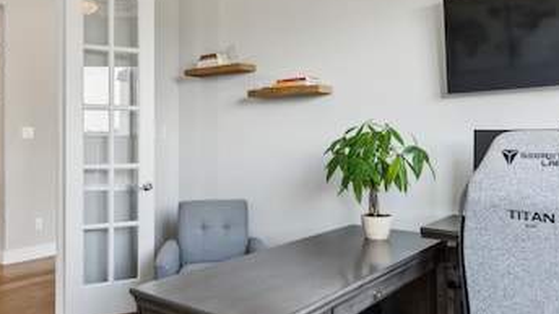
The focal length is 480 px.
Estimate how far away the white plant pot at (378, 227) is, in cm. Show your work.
Endpoints: (361, 226), (391, 226)
Actual size ~ 15.5 cm
Size in the image = 391 - 361 = 30 px
Distance from the camera = focal length * actual size / size in the image = 480 * 15.5 / 30 = 248.0 cm
